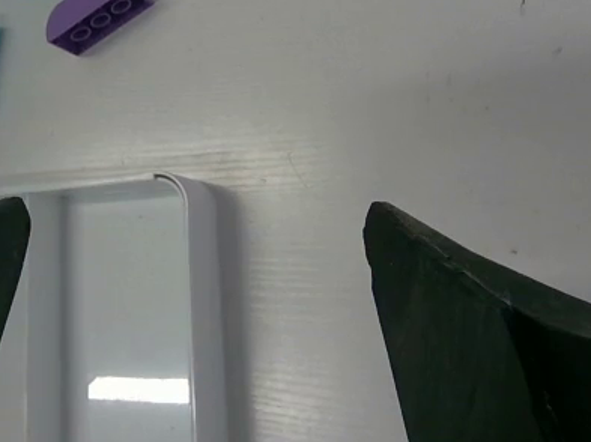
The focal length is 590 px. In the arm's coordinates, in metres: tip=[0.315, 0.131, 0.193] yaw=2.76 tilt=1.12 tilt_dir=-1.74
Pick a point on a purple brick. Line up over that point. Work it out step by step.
Purple brick: at (93, 9)
Where the gripper would land: (342, 238)
Offset right in the image ~ -0.133 m
Offset up in the image ~ 0.134 m
Image right, in the arm's axes = (cos(yaw), sin(yaw)) = (cos(2.76), sin(2.76)) = (-0.928, 0.372)
Image up, in the arm's axes = (-sin(yaw), cos(yaw)) = (-0.372, -0.928)
Move = offset right * image right + offset up * image up = -0.133 * (-0.928, 0.372) + 0.134 * (-0.372, -0.928) = (0.074, -0.174) m
Goal = tip + move = (0.315, 0.131) + (0.074, -0.174) = (0.389, -0.043) m
Length of the move = sqrt(0.074**2 + (-0.174)**2) = 0.189 m
Lined up before the move (within 0.02 m)? 0.189 >= 0.02, so no
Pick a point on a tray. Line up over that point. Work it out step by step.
Tray: at (104, 406)
Where the gripper would land: (342, 238)
Offset right in the image ~ -0.141 m
Offset up in the image ~ -0.095 m
Image right, in the arm's axes = (cos(yaw), sin(yaw)) = (cos(2.76), sin(2.76)) = (-0.928, 0.372)
Image up, in the arm's axes = (-sin(yaw), cos(yaw)) = (-0.372, -0.928)
Move = offset right * image right + offset up * image up = -0.141 * (-0.928, 0.372) + (-0.095) * (-0.372, -0.928) = (0.166, 0.036) m
Goal = tip + move = (0.315, 0.131) + (0.166, 0.036) = (0.481, 0.167) m
Length of the move = sqrt(0.166**2 + 0.036**2) = 0.170 m
Lined up before the move (within 0.02 m)? 0.170 >= 0.02, so no
